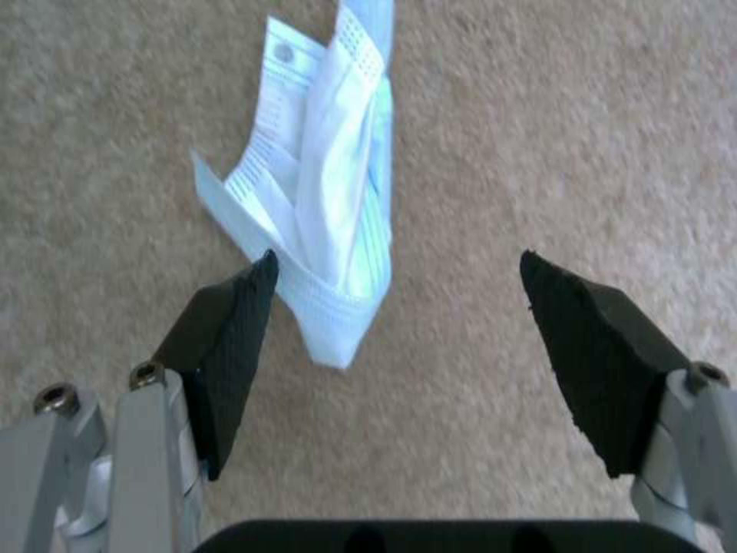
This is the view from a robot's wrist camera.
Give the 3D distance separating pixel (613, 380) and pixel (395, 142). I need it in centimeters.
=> approx. 13.6 cm
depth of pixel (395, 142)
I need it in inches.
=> approx. 7.8 in
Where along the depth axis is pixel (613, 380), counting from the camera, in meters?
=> approx. 0.092 m
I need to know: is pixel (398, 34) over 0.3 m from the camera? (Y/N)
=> N
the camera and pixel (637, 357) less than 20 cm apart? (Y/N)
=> Y
